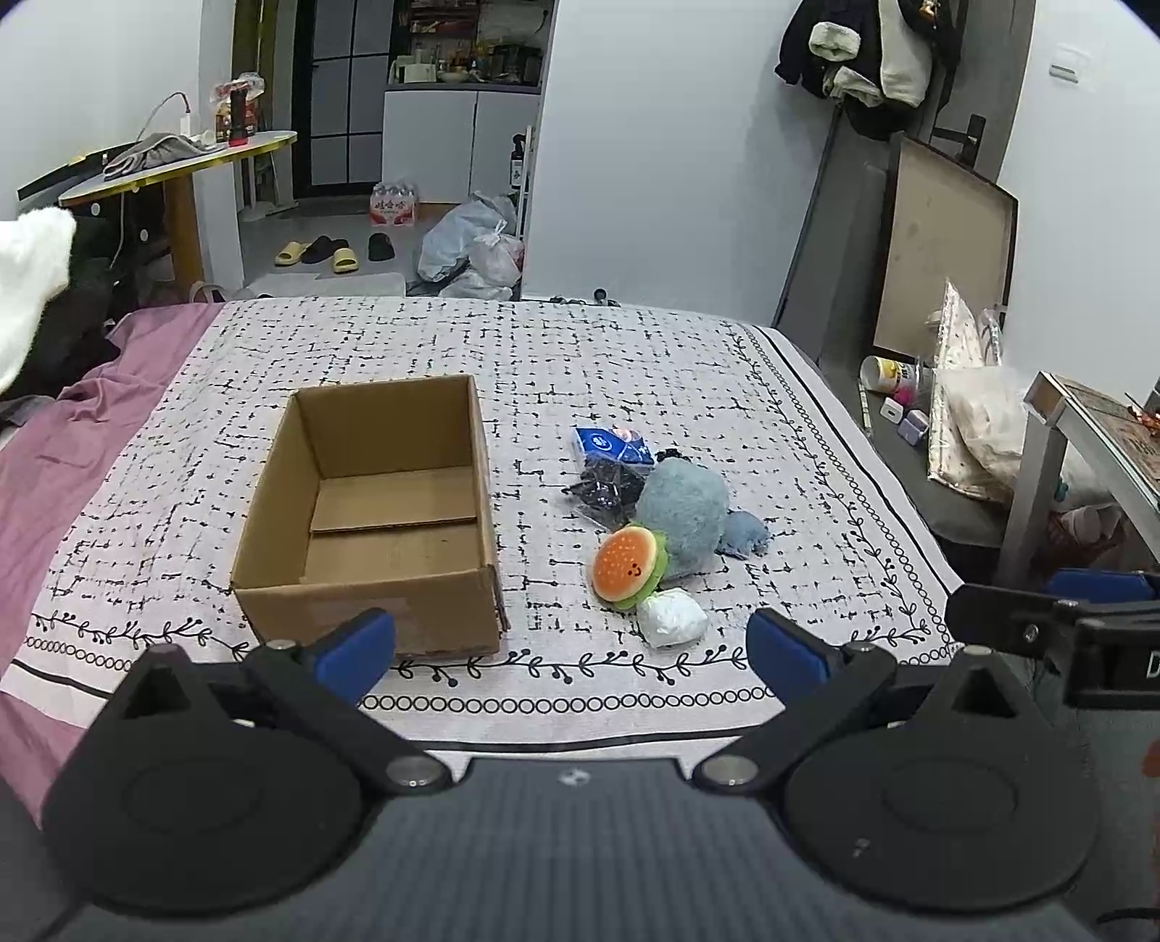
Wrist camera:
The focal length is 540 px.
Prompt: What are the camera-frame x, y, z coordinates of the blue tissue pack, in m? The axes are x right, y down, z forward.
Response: (0.049, -0.037, 0.524)

